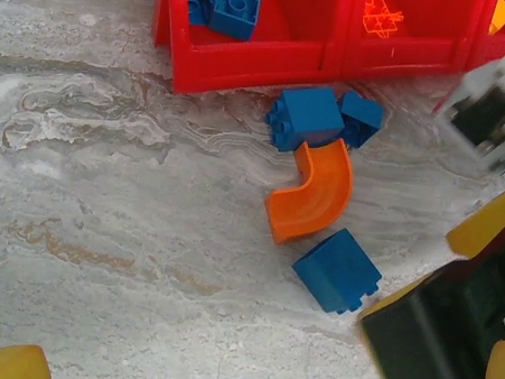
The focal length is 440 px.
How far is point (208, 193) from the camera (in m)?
0.29
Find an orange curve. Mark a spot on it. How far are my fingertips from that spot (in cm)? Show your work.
Where the fingertips would meet: pixel (265, 369), depth ≈ 9.3 cm
Orange curve: pixel (300, 211), depth ≈ 29.0 cm
Ahead = object depth - fingertip depth = 29.0 - 9.3 = 19.7 cm
Right of the fingertips ≈ 2.6 cm
Down from the fingertips ≈ -3.0 cm
Distance = √(ahead² + right² + down²) = √(19.7² + 2.6² + (-3.0)²) = 20.1 cm
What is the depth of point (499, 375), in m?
0.09
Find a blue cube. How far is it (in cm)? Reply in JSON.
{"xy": [235, 15], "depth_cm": 31.6}
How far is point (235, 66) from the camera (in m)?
0.28
